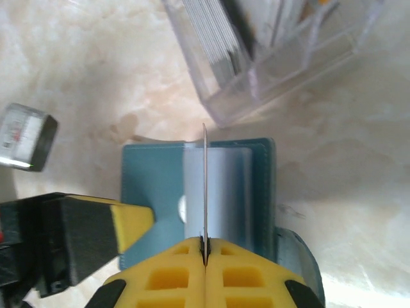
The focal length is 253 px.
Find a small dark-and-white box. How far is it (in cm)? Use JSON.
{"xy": [25, 138], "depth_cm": 16.6}
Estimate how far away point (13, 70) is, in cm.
36.1
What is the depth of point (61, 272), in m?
0.17
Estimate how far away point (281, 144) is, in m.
0.16
